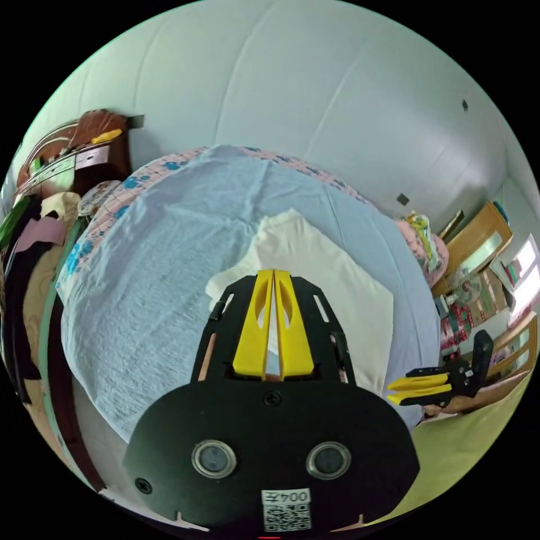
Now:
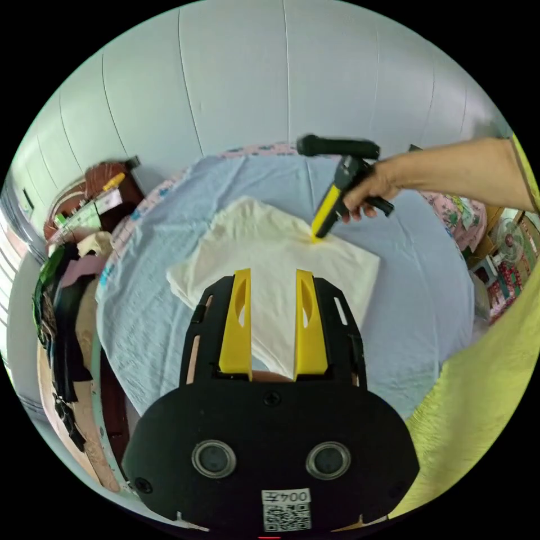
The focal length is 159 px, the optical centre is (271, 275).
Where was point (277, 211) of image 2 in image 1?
[323, 235]
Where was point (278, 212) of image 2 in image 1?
[324, 237]
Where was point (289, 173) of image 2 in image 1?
[313, 195]
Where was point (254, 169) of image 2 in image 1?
[281, 178]
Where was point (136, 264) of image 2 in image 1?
[134, 252]
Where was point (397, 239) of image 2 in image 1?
[398, 281]
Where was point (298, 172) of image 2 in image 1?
[321, 197]
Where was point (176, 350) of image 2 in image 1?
hidden
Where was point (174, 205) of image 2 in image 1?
[190, 186]
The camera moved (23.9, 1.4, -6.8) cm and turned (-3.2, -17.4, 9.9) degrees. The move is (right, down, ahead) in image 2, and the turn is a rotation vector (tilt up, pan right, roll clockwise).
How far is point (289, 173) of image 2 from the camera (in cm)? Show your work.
Same point in image 1: (313, 195)
Lens distortion: too large to triangulate
Estimated depth ≈ 64.1 cm
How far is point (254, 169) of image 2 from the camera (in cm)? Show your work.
Same point in image 1: (281, 178)
Lens distortion: too large to triangulate
Estimated depth ≈ 67.9 cm
